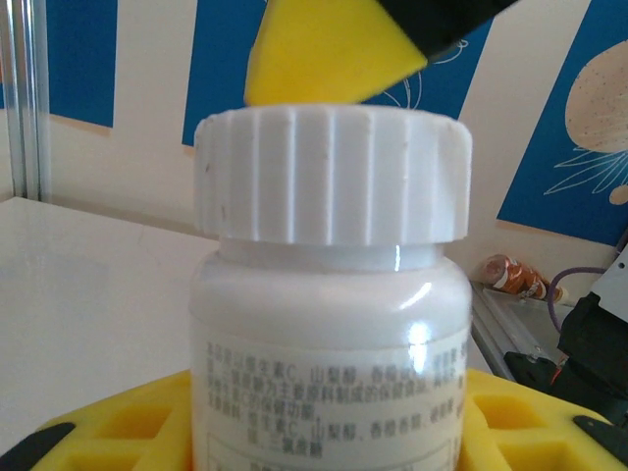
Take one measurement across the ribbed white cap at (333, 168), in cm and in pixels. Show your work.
Actual size ≈ 1.5 cm
Opposite edges: (333, 106), (333, 243)
Apparent size = 243 − 106 = 137 px
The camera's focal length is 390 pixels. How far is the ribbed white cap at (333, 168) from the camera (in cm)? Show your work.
Depth = focal length × actual size ÷ apparent size = 390 × 1.5 ÷ 137 = 4.3 cm
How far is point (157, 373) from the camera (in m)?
0.35
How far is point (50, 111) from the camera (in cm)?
59.8
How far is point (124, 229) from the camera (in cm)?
58.0
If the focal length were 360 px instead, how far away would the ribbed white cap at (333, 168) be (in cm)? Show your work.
Depth = focal length × actual size ÷ apparent size = 360 × 1.5 ÷ 137 = 3.9 cm
